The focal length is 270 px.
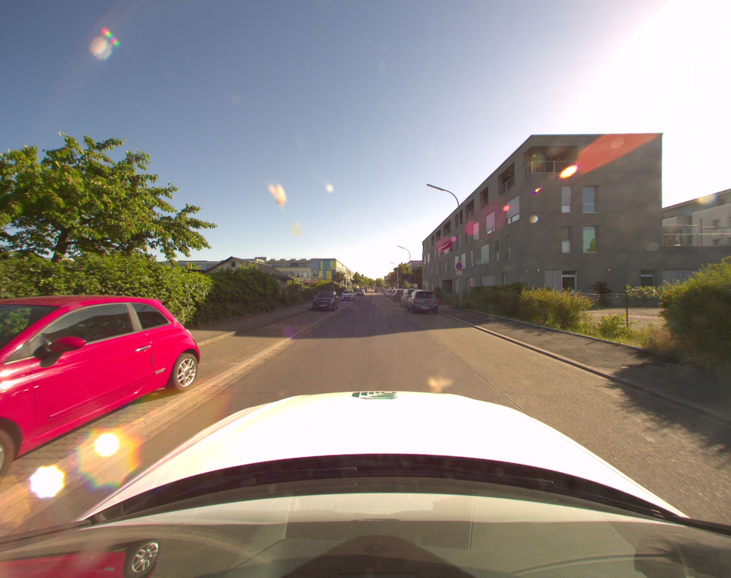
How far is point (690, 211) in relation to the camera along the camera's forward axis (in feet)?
140

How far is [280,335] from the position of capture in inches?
357

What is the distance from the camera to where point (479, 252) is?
37164 mm

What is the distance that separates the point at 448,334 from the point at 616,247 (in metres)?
25.3

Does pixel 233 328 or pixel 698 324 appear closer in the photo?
pixel 698 324

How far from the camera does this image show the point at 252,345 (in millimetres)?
7477

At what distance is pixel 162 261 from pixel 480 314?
14.6 m

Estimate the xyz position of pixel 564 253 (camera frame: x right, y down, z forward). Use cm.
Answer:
(1743, -302, 2458)

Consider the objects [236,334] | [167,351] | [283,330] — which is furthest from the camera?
[283,330]

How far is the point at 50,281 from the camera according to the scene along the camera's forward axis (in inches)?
214

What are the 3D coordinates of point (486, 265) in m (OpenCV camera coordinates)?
(14.83, -2.77, 34.89)

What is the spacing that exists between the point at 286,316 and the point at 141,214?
7615 mm

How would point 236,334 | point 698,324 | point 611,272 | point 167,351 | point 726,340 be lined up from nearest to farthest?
1. point 167,351
2. point 726,340
3. point 698,324
4. point 236,334
5. point 611,272

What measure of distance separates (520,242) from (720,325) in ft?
78.7

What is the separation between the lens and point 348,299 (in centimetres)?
3653

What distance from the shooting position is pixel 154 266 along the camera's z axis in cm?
809

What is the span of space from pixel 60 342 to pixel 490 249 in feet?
119

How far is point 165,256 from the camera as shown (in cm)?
893

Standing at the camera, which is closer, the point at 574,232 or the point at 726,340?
the point at 726,340

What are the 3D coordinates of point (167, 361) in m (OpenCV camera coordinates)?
(-2.87, 1.04, 3.86)

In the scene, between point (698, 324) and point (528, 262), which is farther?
point (528, 262)

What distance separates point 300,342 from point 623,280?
2980 centimetres

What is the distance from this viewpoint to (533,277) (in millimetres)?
24684
